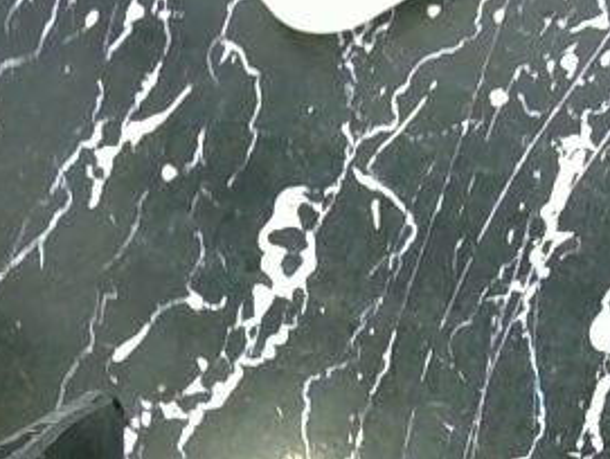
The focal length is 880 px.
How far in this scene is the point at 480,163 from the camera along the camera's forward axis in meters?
0.332

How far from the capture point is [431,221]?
0.329m

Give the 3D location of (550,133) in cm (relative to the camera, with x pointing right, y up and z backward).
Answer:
(9.2, 3.6, -32.7)

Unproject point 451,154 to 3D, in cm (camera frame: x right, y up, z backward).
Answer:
(5.6, 2.8, -33.7)

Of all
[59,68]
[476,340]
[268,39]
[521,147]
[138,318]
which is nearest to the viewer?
[476,340]

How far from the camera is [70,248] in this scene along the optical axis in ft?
1.223

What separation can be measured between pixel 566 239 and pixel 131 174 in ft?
0.588

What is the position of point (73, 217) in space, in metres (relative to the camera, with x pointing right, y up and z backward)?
(-0.095, 0.004, -0.378)

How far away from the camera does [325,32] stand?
362mm

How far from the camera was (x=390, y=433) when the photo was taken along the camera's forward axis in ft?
1.001

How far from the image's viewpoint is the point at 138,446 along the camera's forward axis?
33.2cm

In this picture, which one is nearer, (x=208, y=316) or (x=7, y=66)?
(x=208, y=316)

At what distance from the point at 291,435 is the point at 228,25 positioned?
17.8 cm

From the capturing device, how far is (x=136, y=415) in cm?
33.8

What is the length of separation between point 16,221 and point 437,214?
0.589 feet

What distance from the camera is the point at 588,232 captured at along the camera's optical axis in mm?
309

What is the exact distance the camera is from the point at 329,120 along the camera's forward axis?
14.08 inches

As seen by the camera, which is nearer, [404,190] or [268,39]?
[404,190]

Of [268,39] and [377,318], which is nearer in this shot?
[377,318]

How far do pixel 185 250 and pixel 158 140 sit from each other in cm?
5.2

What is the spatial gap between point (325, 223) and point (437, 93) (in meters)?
0.068

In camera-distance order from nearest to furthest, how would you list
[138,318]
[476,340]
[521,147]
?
[476,340]
[521,147]
[138,318]

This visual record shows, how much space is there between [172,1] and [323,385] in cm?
18.8
